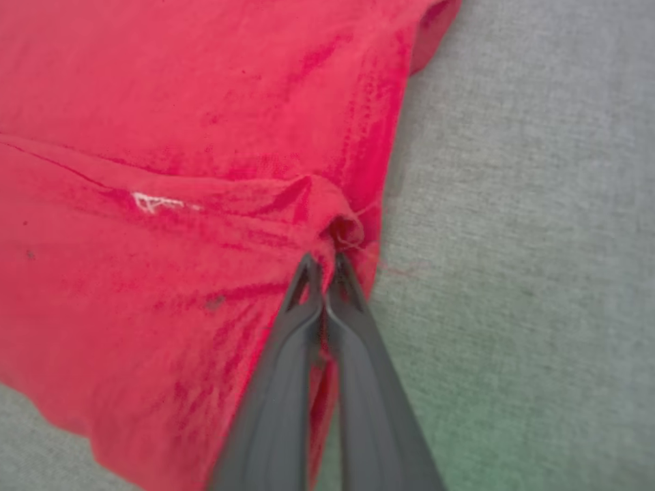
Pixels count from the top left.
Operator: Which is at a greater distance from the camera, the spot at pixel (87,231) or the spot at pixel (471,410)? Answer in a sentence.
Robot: Out of the spot at pixel (87,231) and the spot at pixel (471,410), the one further from the camera is the spot at pixel (87,231).
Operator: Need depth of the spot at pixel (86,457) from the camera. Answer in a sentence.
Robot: The distance between the lens and the spot at pixel (86,457) is 4.1 inches.
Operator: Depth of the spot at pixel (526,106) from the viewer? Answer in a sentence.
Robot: The distance from the camera to the spot at pixel (526,106) is 4.8 inches.
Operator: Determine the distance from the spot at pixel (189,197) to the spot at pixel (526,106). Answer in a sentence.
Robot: The spot at pixel (189,197) and the spot at pixel (526,106) are 5.0 inches apart.
